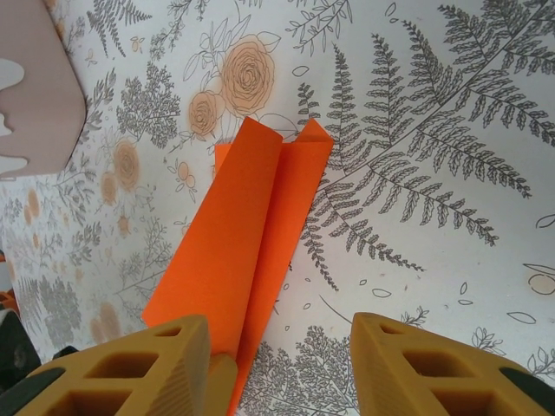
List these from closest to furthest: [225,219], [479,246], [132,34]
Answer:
[479,246] → [225,219] → [132,34]

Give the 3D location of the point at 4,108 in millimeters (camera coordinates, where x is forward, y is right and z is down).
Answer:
(260, -210, -76)

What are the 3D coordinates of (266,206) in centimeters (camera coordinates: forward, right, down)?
(16.0, -0.6, 0.0)

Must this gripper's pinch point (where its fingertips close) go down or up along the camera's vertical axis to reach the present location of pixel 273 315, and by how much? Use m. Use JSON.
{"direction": "down", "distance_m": 0.028}

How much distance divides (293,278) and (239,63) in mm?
120

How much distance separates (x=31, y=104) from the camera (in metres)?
0.274

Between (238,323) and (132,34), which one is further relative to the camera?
(132,34)

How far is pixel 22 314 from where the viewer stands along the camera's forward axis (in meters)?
0.574

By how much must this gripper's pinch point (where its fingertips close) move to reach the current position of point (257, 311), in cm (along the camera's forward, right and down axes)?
(10.2, -1.2, 2.6)

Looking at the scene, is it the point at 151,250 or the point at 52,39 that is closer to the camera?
the point at 151,250

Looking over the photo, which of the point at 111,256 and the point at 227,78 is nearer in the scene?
the point at 227,78

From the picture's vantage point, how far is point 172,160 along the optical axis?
0.238 m

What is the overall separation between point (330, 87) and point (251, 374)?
17.7 centimetres

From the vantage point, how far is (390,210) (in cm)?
14.4

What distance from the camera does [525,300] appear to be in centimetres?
11.8

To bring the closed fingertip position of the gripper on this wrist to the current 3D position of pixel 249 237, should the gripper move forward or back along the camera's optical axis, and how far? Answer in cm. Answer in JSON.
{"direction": "forward", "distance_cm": 6.8}

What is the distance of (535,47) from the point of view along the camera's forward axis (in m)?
0.107

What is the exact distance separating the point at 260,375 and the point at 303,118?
0.156 meters

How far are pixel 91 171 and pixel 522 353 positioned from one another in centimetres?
34.4

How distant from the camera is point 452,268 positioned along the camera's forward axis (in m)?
0.132

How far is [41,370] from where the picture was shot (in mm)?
64

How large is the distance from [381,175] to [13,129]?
29.3 cm

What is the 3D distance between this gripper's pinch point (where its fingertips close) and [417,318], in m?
0.078

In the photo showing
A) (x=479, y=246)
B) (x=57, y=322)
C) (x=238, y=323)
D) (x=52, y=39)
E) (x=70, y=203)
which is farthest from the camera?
(x=57, y=322)

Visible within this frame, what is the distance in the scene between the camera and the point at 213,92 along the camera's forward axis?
20.2cm

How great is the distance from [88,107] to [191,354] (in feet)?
0.998

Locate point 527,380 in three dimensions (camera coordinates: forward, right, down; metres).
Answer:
(0.060, 0.044, 0.031)
